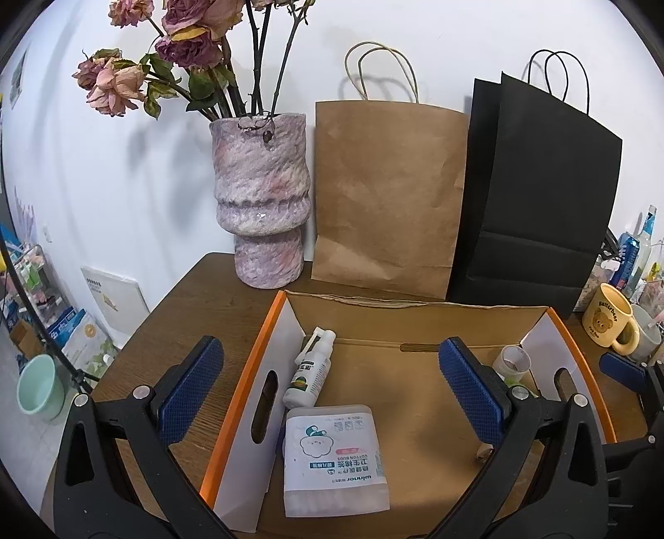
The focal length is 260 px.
sensor-to-spot at (205,245) distance	47.4 centimeters
proximity winner the spot at (370,321) vs the spot at (303,111)	the spot at (370,321)
depth at the spot at (491,170)	23.1 centimeters
further back: the spot at (318,466) or the spot at (491,71)	the spot at (491,71)
depth reading for the spot at (276,447)	16.9 centimeters
